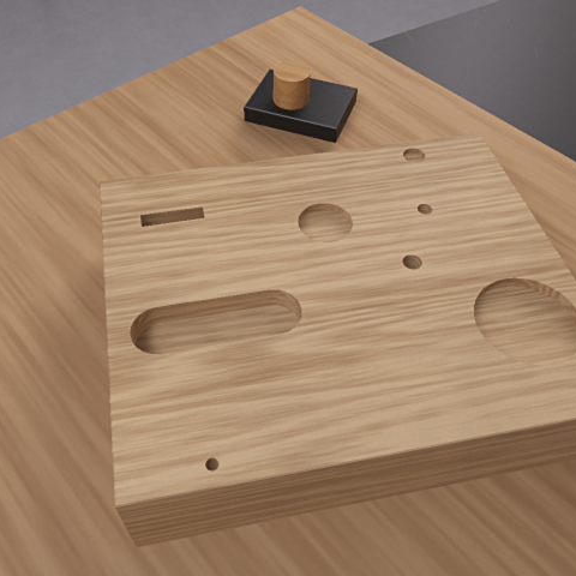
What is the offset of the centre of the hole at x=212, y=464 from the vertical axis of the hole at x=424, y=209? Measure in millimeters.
155
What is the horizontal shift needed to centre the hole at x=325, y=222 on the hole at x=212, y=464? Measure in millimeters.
125
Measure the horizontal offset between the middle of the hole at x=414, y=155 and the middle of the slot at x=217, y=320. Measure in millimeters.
140
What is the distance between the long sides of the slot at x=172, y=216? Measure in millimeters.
8
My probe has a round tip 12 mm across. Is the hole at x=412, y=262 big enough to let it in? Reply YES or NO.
NO
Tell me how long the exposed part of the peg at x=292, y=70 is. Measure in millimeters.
20
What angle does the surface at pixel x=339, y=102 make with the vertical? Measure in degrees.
90
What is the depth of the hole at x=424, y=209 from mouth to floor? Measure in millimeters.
5
